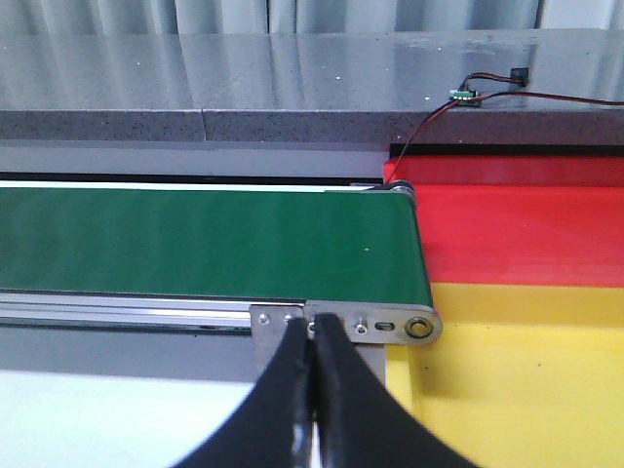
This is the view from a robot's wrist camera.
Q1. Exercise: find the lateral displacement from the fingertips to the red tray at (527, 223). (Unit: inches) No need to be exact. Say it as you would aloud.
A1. Nine inches to the right

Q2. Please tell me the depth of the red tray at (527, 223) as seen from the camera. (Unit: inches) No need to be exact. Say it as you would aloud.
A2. Nineteen inches

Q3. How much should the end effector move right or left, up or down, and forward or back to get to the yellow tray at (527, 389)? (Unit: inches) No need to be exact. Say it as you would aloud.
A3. Five inches to the right, five inches down, six inches forward

